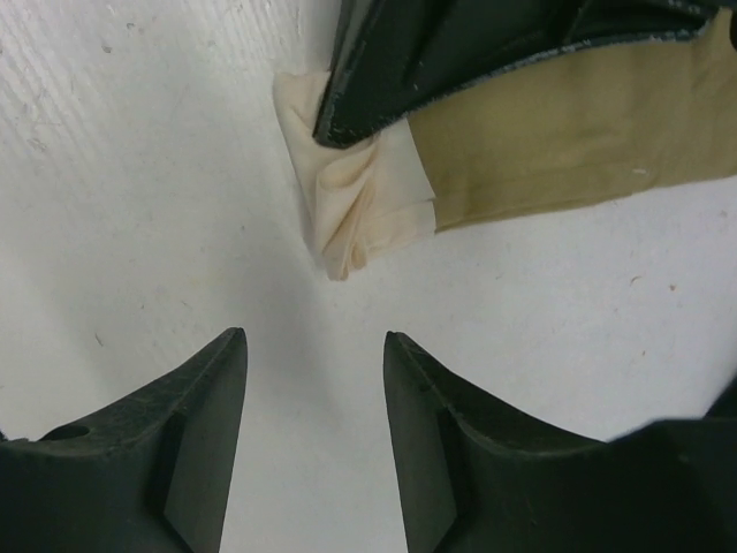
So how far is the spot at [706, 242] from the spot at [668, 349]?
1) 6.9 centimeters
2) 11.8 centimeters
1
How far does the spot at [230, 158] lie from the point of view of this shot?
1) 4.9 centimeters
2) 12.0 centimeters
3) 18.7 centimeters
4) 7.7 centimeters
3
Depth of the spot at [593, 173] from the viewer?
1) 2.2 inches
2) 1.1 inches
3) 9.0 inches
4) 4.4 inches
3
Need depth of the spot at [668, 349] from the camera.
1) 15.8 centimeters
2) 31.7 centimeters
2
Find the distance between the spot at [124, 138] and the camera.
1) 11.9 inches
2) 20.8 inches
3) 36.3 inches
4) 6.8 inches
4
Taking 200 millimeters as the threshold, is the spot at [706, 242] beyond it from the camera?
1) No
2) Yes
2
